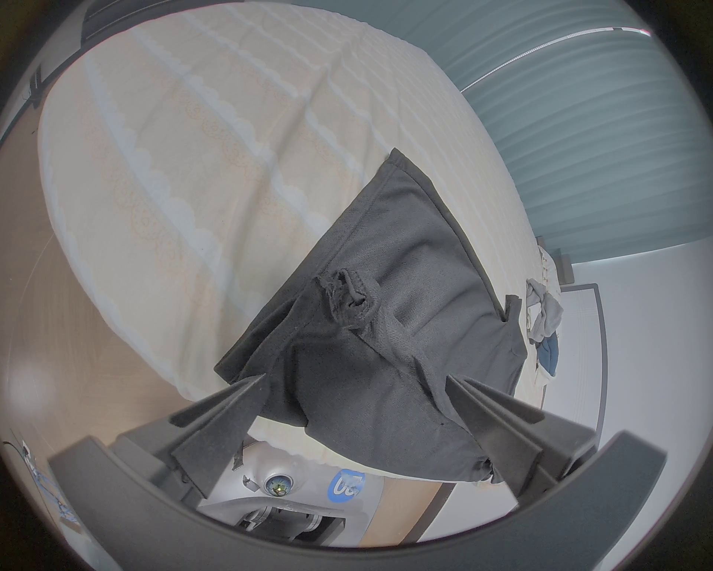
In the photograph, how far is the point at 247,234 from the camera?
0.113 meters

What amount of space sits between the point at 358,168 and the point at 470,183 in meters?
0.319

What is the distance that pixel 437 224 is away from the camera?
21.8cm

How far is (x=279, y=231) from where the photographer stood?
4.95 inches

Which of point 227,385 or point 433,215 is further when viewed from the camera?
point 433,215

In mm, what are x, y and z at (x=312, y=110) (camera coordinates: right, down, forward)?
(-42, -174, 148)

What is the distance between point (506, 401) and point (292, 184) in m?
0.180

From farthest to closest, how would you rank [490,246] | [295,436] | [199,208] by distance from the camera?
[490,246], [295,436], [199,208]

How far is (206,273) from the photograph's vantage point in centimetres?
9.7

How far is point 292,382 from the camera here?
12.2 centimetres

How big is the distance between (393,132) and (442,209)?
0.126m

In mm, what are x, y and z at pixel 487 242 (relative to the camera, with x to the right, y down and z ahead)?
(269, -87, 340)

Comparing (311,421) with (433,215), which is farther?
(433,215)

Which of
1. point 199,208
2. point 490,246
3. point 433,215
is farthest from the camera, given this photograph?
point 490,246

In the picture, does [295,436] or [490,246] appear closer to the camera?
[295,436]

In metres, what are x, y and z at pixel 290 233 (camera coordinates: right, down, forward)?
(-0.046, -0.037, 0.130)

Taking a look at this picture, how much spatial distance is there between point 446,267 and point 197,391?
262 mm

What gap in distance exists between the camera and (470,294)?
25.2 cm

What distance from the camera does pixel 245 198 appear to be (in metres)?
0.112

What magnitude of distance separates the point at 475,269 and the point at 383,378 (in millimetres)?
234

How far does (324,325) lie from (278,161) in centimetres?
12.9

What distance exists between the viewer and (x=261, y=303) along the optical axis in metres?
0.115

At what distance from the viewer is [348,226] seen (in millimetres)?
157
